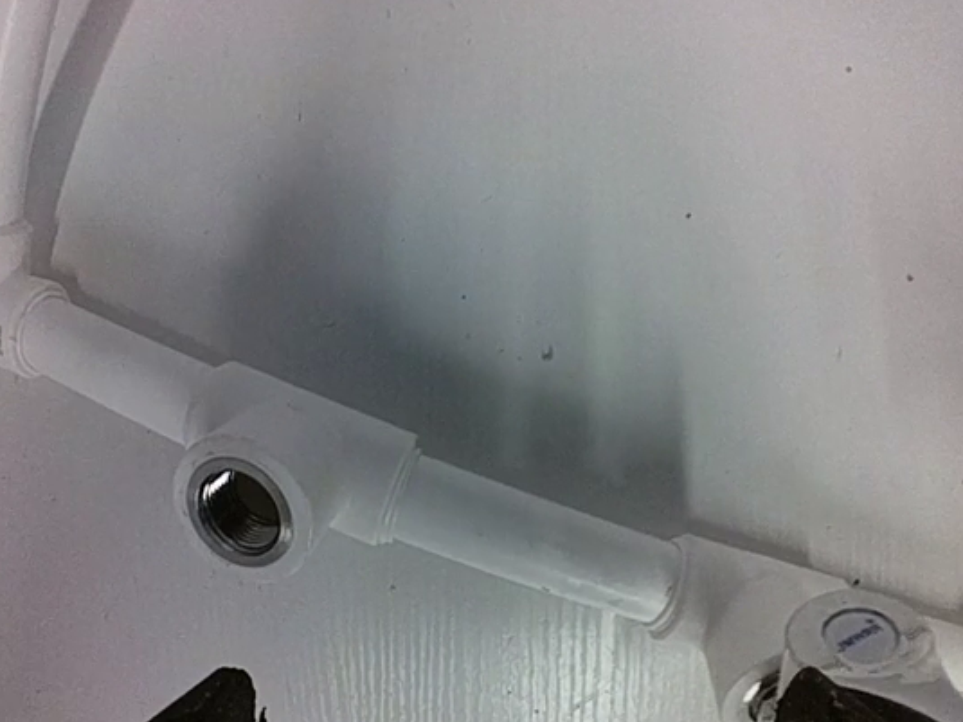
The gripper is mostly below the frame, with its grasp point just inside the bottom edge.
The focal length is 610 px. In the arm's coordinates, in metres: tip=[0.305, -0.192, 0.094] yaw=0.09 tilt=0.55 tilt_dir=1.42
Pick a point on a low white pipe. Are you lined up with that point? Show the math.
Low white pipe: at (459, 515)
Going straight down, the gripper lands at: (482, 585)
Error right in the image: about -0.008 m
Error up in the image: about 0.026 m
Image right, in the arm's axes = (cos(yaw), sin(yaw)) = (cos(0.09), sin(0.09)) = (0.996, 0.090)
Image up, in the arm's axes = (-sin(yaw), cos(yaw)) = (-0.090, 0.996)
Move = error right * image right + error up * image up = -0.008 * (0.996, 0.090) + 0.026 * (-0.090, 0.996) = (-0.010, 0.025) m
New position = tip + move = (0.305, -0.192) + (-0.010, 0.025) = (0.295, -0.167) m
Distance to move = sqrt((-0.010)^2 + 0.025^2) = 0.027 m
Lined up (within 0.02 m)? 0.027 >= 0.02, so no
